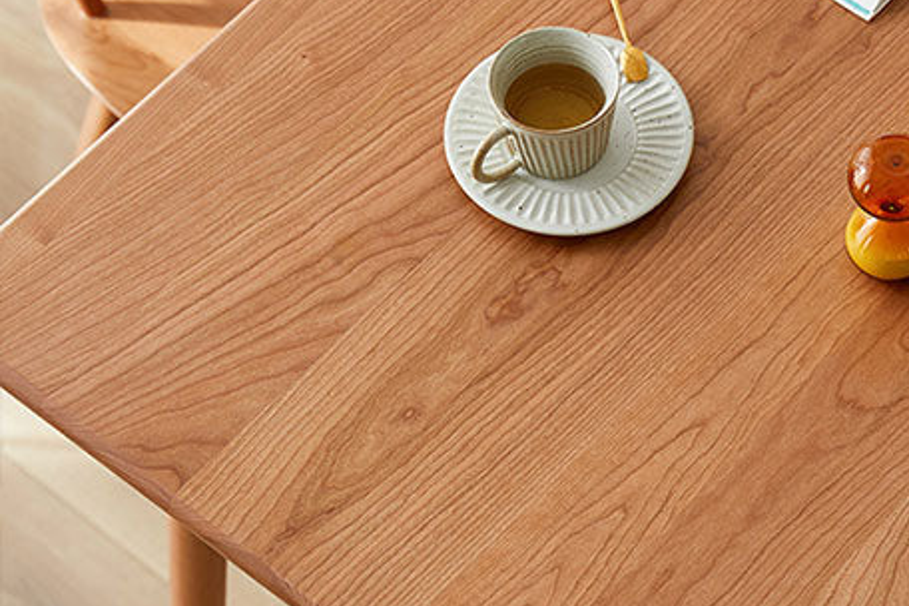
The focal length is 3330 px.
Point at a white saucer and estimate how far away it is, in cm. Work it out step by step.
Location: (599, 188)
Edge pixels: (451, 170), (690, 148)
Apparent size = √((690 − 451)² + (170 − 148)²) = 240 px
Real size ≈ 13.8 cm
Depth = focal length × real size ÷ apparent size = 3330 × 13.8 ÷ 240 = 191.5 cm
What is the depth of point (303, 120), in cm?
194.8
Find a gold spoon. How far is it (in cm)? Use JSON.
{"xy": [628, 52], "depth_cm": 194.3}
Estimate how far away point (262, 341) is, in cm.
186.9
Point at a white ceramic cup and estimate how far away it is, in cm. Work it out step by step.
Location: (537, 138)
Edge pixels: (503, 180), (577, 30)
Apparent size = √((577 − 503)² + (180 − 30)²) = 167 px
Real size ≈ 9.5 cm
Depth = focal length × real size ÷ apparent size = 3330 × 9.5 ÷ 167 = 189.4 cm
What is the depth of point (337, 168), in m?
1.93
